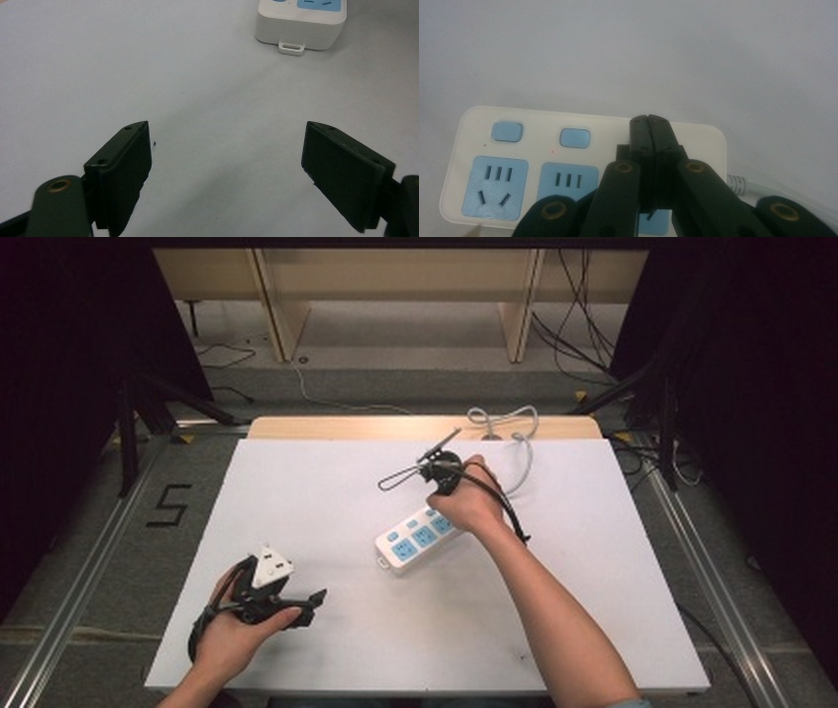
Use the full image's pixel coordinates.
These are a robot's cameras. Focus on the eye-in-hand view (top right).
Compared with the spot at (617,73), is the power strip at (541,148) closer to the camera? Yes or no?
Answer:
yes
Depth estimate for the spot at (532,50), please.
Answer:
17 centimetres
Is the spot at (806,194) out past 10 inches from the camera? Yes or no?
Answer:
no
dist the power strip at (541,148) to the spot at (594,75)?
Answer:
7 centimetres
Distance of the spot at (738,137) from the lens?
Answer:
16 centimetres
